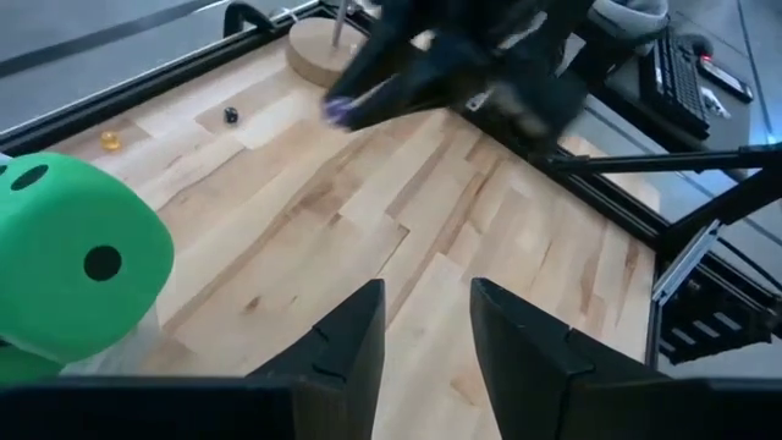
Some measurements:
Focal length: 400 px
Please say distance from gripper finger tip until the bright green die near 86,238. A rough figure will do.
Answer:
7 in
